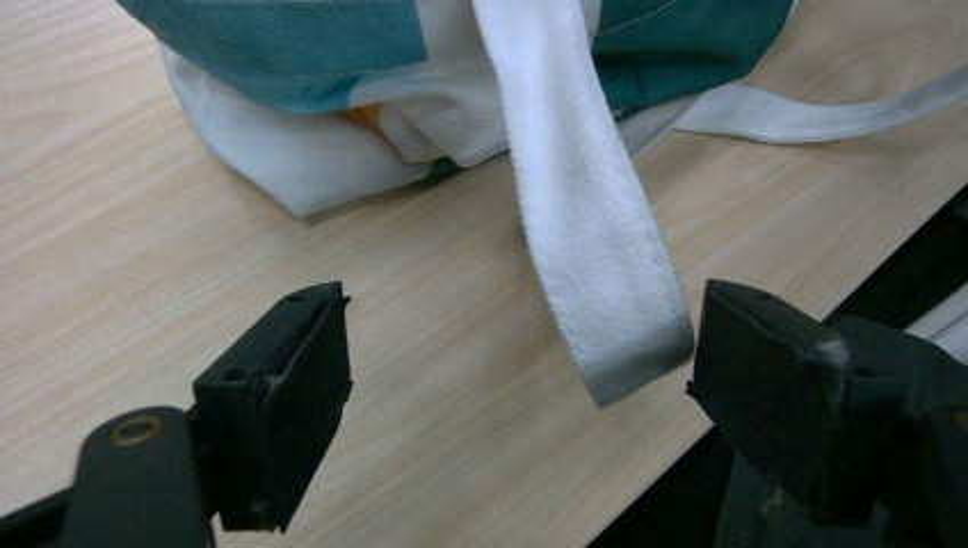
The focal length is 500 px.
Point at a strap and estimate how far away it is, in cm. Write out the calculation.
Location: (603, 266)
Edge pixels: (522, 209), (634, 169)
Size in pixels = √((634 − 522)² + (209 − 169)²) = 119 px
Actual size ≈ 2.4 cm
Distance = focal length × actual size / size in pixels = 500 × 2.4 / 119 = 10.1 cm
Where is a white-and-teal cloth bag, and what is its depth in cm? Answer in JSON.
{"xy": [355, 97], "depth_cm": 13.9}
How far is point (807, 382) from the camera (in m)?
0.062
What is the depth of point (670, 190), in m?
0.204
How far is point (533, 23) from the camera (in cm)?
11.1
